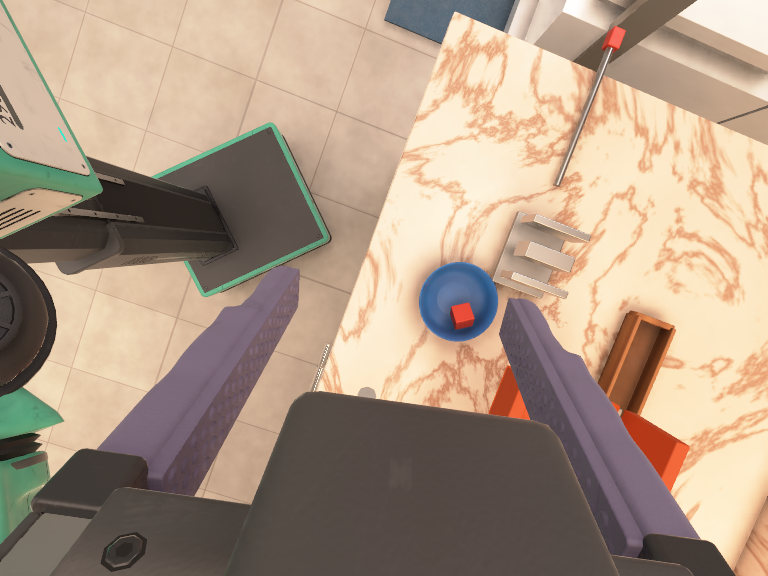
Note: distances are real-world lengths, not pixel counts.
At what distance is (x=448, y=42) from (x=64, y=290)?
157.0 cm

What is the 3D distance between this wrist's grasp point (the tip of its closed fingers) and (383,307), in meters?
0.532

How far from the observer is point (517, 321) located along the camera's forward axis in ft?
0.491

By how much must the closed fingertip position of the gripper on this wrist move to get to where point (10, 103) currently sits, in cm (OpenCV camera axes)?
(-24.9, -12.5, 10.9)

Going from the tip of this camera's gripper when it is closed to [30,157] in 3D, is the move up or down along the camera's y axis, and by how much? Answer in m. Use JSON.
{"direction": "up", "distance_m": 0.089}

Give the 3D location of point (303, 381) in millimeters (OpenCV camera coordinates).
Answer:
(-305, 354, 1620)

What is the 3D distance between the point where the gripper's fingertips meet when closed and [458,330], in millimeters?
538

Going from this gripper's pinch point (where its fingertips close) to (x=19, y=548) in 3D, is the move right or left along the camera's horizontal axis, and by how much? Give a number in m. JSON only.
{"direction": "left", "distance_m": 0.057}

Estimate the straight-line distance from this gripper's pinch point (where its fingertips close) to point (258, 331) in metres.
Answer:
0.064

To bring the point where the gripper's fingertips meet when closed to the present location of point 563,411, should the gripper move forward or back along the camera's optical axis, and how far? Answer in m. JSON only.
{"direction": "back", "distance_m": 0.064}

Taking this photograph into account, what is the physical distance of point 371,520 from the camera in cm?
3.5

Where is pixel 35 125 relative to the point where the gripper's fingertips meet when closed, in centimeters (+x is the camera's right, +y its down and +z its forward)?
(-24.6, -11.7, 12.5)

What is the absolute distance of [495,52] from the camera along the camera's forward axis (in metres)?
0.670

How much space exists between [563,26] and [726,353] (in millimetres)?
920

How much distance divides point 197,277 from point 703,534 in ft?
4.476

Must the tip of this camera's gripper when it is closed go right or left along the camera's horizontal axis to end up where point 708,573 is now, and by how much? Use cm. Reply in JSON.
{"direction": "right", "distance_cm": 4.5}

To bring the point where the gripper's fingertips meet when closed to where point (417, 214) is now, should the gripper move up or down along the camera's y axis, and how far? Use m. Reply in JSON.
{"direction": "up", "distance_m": 0.124}

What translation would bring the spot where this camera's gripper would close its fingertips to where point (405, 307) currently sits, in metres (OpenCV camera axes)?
(0.028, 0.026, 0.533)

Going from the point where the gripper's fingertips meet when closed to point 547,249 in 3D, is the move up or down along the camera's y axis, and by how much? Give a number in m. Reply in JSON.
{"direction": "up", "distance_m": 0.061}

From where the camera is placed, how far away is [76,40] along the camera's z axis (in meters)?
1.456
